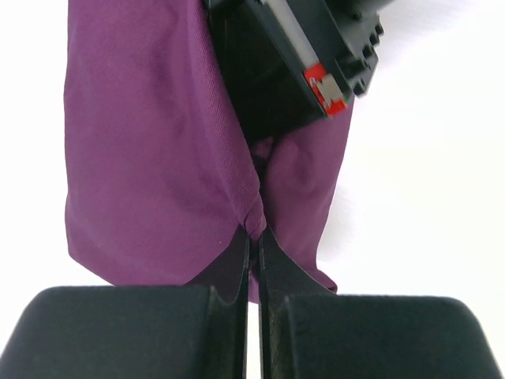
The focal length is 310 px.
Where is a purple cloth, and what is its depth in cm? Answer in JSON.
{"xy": [163, 181], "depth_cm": 16.9}
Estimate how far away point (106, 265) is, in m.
0.22
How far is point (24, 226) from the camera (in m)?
0.33
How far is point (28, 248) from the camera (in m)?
0.33
